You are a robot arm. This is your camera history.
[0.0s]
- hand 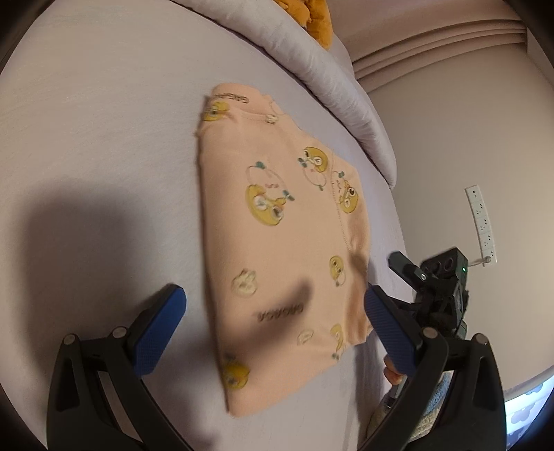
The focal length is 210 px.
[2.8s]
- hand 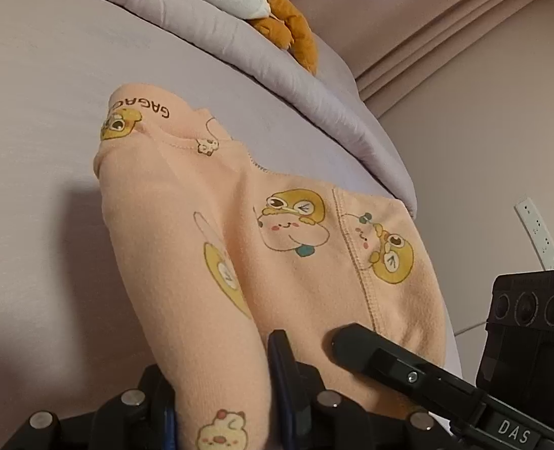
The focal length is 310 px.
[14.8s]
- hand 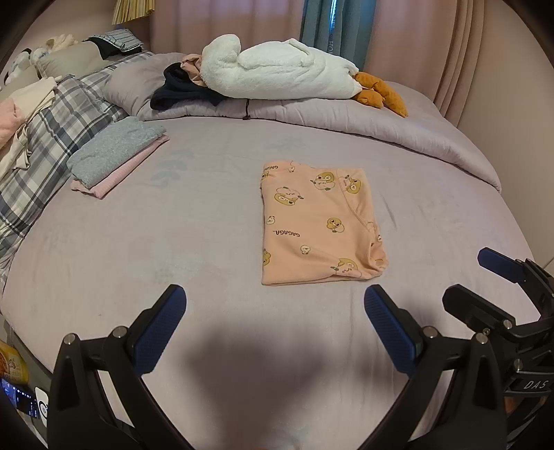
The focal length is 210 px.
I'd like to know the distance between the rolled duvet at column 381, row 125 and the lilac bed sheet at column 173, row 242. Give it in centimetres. 59.8 centimeters
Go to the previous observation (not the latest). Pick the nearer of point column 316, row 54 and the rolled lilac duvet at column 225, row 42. The rolled lilac duvet at column 225, row 42
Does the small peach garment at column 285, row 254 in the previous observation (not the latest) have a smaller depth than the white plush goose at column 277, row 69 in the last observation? Yes
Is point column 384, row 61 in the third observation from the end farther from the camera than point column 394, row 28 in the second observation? No
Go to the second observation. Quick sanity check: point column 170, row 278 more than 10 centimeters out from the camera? No
